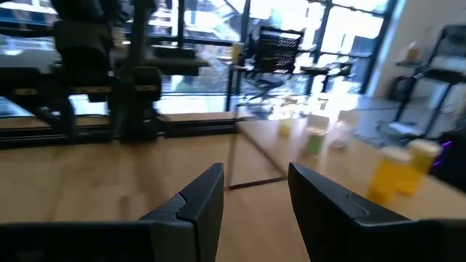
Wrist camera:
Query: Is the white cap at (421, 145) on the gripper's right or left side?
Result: right
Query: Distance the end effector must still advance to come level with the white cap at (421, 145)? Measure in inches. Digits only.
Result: 5.6
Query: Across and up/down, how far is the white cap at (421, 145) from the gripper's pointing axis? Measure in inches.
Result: right by 7.6; down by 2.0
